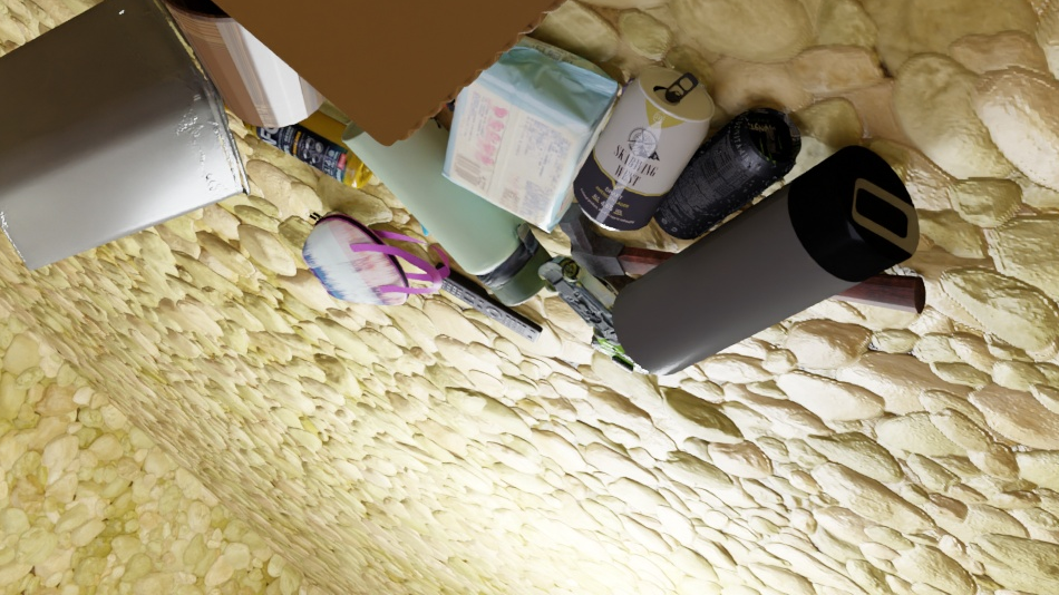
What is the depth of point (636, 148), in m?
0.70
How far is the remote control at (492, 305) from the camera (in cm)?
112.4
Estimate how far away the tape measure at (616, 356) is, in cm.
100.8
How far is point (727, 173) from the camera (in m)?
0.72
